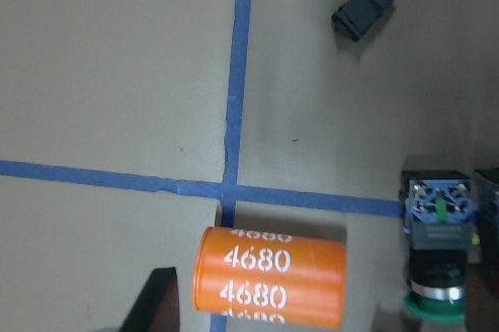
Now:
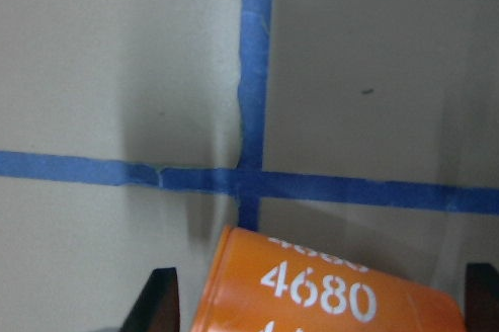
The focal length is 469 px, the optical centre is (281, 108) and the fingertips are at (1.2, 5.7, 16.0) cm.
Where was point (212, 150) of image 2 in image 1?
[208, 171]
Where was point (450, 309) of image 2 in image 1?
[336, 253]
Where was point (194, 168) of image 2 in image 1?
[198, 182]
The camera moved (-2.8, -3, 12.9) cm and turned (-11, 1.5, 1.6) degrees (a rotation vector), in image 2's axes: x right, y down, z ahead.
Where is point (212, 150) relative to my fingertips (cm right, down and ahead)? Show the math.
Same point in image 1: (208, 171)
Lens distortion: small
Corrected for the turn = (208, 171) rotated by (11, -1.5, -1.6) degrees = (196, 83)
Parallax in y = 83 - 150 = -67 px
Pixels from centre = 83 - 108 = -25 px
Depth = (focal length × move down - pixels from centre × move ahead) / parallax = (469 × (-3) - (-25) × 12.9) / (-67) = (-1407 - (-322.5)) / (-67) = -1084.5 / (-67) = 16.2 cm
Right of the camera = (x - centre x) × depth / focal length = (212 - 281) × 16.2 / 469 = -2.4 cm
Down from the camera = (y - centre y) × depth / focal length = (150 - 108) × 16.2 / 469 = 1.5 cm
From the fingertips = (right, down, depth) - fingertips = (-2.4, 1.5, 16.2) - (1.2, 5.7, 16.0) = (-3.6, -4.2, 0.2) cm
Between the fingers? no
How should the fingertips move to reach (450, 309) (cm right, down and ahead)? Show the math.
Same point in image 1: (336, 253)
Lens distortion: small
Corrected for the turn = (336, 253) rotated by (11, -1.5, -1.6) degrees = (324, 157)
Parallax in y = 157 - 309 = -152 px
Pixels from centre = 157 - 108 = 49 px
Depth = (focal length × move down - pixels from centre × move ahead) / parallax = (469 × (-3) - 49 × 12.9) / (-152) = (-1407 - 632.1) / (-152) = -2039.1 / (-152) = 13.4 cm
Right of the camera = (x - centre x) × depth / focal length = (450 - 281) × 13.4 / 469 = 4.8 cm
Down from the camera = (y - centre y) × depth / focal length = (309 - 108) × 13.4 / 469 = 5.7 cm
From the fingertips = (right, down, depth) - fingertips = (4.8, 5.7, 13.4) - (1.2, 5.7, 16.0) = (3.6, 0.0, -2.6) cm
Between the fingers? maybe
